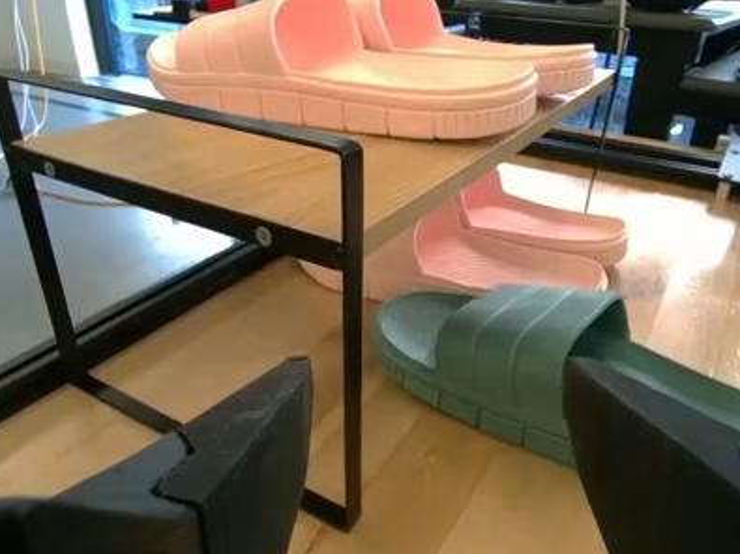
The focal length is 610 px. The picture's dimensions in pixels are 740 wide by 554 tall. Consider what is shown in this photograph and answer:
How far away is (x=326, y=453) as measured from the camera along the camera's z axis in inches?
12.21

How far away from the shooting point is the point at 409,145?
28.1cm

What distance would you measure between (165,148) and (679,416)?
0.251 metres

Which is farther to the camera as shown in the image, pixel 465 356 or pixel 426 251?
pixel 426 251

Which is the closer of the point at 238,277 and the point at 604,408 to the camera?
the point at 604,408

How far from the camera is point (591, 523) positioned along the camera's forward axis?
272mm

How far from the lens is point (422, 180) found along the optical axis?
0.246 meters

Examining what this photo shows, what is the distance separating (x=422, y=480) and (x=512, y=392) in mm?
62

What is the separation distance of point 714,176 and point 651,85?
13.12 inches

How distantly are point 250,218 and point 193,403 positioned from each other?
0.168 meters

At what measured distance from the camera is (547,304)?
317 mm

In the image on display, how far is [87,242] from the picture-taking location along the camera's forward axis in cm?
191.0

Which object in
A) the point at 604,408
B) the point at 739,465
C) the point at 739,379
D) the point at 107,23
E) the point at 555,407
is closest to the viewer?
the point at 739,465

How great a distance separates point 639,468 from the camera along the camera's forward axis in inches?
3.15

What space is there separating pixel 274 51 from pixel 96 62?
449.0 centimetres

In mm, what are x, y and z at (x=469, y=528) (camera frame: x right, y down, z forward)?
(45, 114, 271)

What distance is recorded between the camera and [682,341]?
39.9 centimetres

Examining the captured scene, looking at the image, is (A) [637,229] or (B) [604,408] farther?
(A) [637,229]

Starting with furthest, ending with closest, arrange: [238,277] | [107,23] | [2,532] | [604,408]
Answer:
[107,23]
[238,277]
[604,408]
[2,532]

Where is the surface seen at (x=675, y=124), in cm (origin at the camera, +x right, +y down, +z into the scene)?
(47.5, -23.7, 92.7)

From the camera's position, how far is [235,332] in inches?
16.04

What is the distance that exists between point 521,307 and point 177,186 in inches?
7.12

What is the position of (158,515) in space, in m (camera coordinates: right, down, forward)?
(-0.017, 0.019, 0.049)
